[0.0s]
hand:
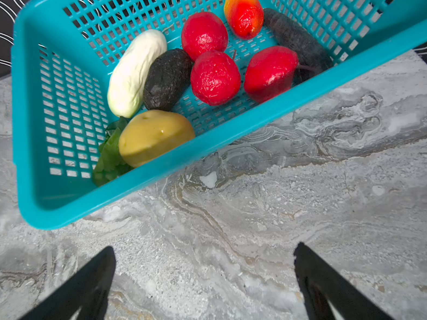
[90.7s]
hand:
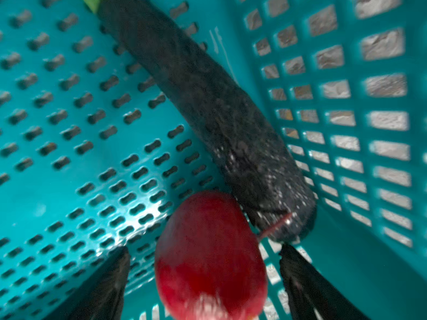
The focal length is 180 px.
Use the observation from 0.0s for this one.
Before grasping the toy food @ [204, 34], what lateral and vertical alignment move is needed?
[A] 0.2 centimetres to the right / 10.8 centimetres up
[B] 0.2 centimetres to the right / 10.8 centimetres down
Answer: [A]
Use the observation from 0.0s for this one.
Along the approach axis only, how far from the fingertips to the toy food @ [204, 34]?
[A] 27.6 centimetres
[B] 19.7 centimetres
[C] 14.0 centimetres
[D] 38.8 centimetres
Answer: [B]
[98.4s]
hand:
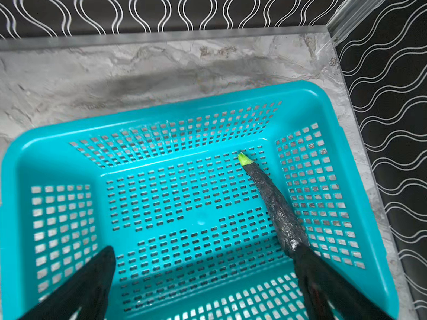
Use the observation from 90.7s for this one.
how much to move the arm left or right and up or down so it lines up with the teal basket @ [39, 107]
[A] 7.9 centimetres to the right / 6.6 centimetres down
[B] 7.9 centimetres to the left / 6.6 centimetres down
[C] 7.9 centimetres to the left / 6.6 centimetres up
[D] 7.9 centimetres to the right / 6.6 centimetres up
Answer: [C]
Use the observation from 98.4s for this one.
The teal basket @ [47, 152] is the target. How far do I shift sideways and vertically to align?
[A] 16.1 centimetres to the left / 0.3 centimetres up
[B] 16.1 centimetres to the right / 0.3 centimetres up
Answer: [A]
